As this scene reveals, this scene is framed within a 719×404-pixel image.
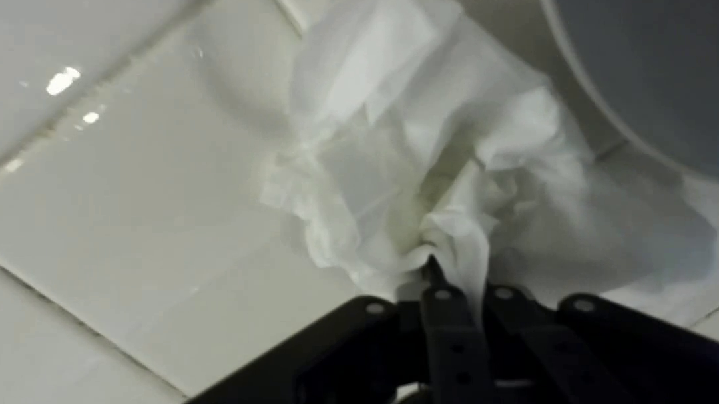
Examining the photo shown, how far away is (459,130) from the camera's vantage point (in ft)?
0.469

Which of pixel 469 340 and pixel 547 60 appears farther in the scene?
pixel 547 60

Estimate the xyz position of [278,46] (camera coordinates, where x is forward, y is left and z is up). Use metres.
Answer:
(0.134, 0.022, 0.042)

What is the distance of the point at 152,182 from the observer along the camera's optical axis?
0.143m

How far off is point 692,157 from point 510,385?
3.68 inches

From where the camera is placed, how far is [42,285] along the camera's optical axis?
15.0 cm

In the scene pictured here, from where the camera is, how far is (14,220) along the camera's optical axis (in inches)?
5.48

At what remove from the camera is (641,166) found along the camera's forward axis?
0.179 metres

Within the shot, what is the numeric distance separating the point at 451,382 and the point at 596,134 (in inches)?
4.67

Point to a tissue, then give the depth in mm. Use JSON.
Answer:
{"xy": [395, 150], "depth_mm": 141}

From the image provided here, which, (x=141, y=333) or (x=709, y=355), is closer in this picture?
(x=709, y=355)

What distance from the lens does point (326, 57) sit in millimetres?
135

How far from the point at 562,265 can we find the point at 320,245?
7.6cm

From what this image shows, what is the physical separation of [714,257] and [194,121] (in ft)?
0.681

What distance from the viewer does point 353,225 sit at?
0.470ft

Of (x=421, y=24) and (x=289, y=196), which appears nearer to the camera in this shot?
(x=421, y=24)

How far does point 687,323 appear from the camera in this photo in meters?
0.225

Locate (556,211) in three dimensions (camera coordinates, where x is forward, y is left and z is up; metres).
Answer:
(0.149, -0.060, -0.003)
